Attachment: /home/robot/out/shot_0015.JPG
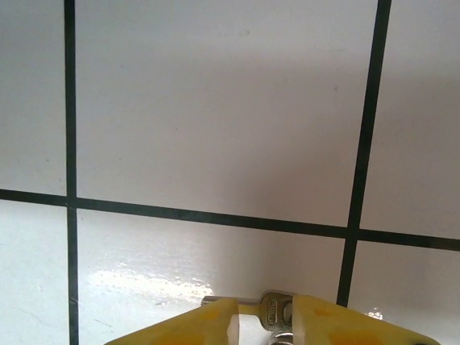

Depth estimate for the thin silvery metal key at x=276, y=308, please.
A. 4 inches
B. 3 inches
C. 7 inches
A
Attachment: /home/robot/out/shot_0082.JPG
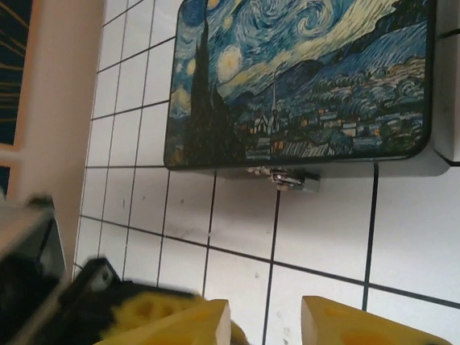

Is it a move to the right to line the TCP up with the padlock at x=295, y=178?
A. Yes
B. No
A
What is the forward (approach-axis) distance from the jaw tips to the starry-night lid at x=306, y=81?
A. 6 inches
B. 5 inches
A
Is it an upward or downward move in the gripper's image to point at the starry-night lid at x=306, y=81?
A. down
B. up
B
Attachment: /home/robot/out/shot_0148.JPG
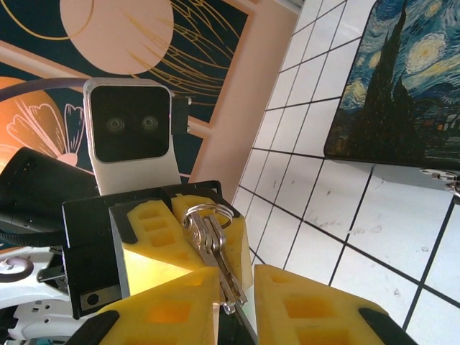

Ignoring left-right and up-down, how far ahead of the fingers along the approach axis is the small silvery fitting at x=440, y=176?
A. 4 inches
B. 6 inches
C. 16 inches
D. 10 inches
A
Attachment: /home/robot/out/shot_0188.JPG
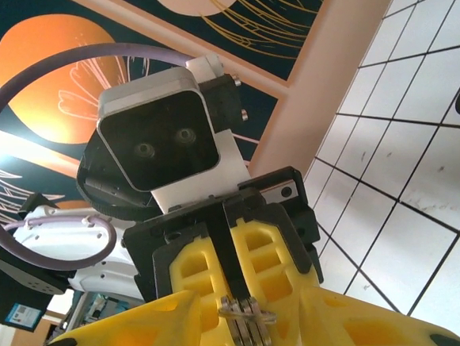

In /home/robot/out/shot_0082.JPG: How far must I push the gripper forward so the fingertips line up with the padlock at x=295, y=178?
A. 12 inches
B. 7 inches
B
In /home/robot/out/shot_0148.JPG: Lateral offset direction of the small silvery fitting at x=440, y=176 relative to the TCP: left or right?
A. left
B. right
B
